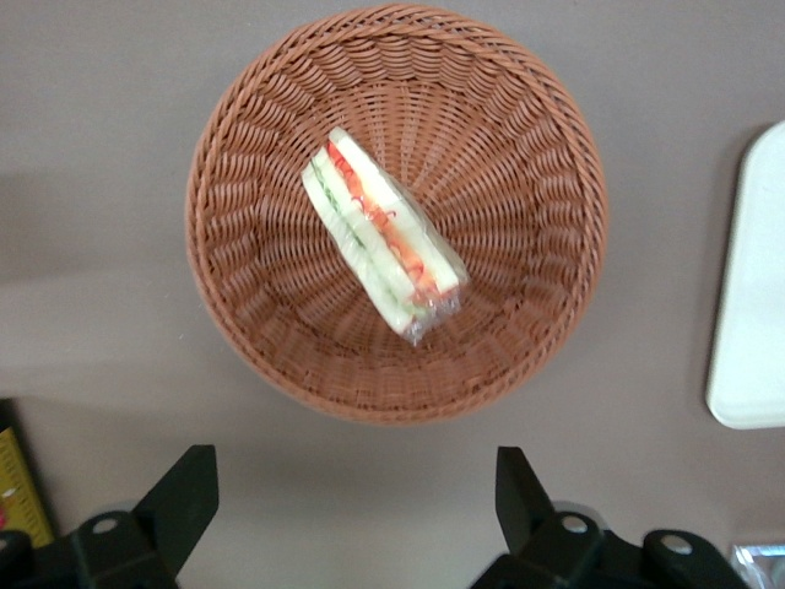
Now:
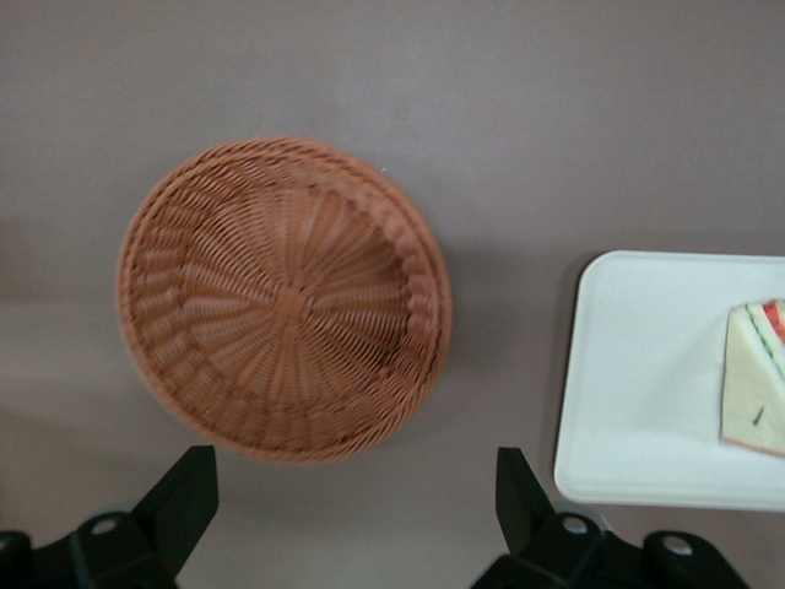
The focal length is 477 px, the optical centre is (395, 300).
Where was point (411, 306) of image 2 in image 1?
[542, 218]
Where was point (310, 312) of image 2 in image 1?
hidden
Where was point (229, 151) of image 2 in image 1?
[315, 35]
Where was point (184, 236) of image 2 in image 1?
[257, 163]
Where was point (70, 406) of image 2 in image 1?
[141, 389]
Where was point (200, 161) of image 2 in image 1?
[278, 53]
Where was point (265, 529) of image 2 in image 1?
[376, 500]
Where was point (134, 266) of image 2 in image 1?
[206, 205]
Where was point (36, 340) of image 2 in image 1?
[91, 317]
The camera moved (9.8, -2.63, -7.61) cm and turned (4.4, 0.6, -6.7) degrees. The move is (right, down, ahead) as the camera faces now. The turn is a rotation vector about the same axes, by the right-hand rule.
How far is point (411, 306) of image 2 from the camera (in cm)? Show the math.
Same point in image 1: (542, 218)
Lens distortion: small
With the camera's turn undone = (542, 218) rotated by (-4.4, -0.6, 6.7) degrees = (542, 273)
Parallax in x = 542 - 411 = 131 px
Pixels from centre = 542 - 395 = 147 px
Depth = (focal length · move right - pixels from centre · move ahead) / parallax = (477 · 9.8 - 147 · (-7.61)) / 131 = (4674.6 - (-1118.67)) / 131 = 5793.27 / 131 = 44.2 cm
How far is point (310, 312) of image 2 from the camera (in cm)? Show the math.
Same point in image 1: hidden, so can't triangulate
Depth ≈ 45.6 cm
